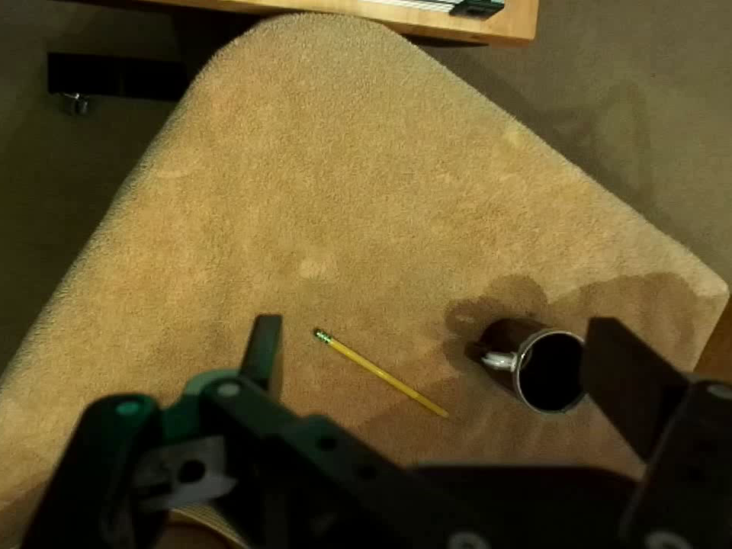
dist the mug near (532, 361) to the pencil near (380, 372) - 13.3 cm
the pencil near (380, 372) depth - 51.0 cm
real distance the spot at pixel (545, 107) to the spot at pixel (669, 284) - 75.5 cm
